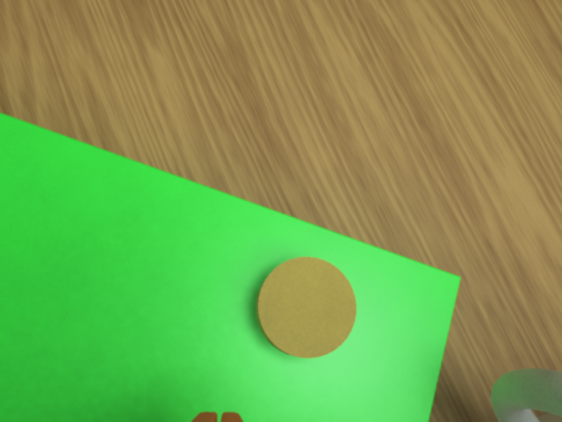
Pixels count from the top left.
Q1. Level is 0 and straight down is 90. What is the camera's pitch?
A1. 74°

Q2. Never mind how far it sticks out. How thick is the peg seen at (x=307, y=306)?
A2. 3 cm

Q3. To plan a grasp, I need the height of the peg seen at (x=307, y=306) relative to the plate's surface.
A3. 1 cm

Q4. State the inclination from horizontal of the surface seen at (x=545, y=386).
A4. 83°

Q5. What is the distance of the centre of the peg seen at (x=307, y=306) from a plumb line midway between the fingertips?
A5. 3 cm

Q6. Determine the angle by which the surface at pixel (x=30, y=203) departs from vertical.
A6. 90°

